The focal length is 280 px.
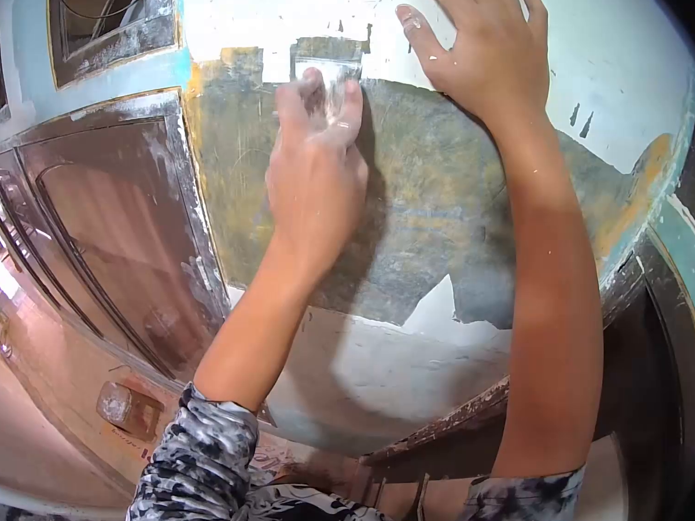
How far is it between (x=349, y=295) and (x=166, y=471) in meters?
0.34

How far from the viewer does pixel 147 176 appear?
0.35 meters

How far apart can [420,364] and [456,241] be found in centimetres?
30.6

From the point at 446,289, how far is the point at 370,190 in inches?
6.72

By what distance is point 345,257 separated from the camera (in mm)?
366

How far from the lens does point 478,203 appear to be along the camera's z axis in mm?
269

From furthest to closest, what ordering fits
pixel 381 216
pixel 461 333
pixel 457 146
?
pixel 461 333 > pixel 381 216 > pixel 457 146

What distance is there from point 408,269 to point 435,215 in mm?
89

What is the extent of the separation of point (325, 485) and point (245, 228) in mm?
1618

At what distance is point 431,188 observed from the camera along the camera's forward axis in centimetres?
27.3

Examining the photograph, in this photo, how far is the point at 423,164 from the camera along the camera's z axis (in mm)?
258

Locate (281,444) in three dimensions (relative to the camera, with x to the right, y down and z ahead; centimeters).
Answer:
(-43.1, 129.8, 165.0)

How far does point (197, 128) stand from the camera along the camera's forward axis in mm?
269

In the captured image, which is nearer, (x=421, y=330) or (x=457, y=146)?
(x=457, y=146)

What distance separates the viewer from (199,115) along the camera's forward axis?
0.842ft

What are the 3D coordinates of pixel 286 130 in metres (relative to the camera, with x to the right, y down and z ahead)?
(-0.042, -0.097, 0.190)

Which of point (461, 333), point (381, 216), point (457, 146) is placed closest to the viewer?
point (457, 146)

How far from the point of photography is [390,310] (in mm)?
422

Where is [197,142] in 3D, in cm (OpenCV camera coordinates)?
(-17.4, -14.5, 28.3)

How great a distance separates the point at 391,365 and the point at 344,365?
110 millimetres

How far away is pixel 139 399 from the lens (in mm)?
1440
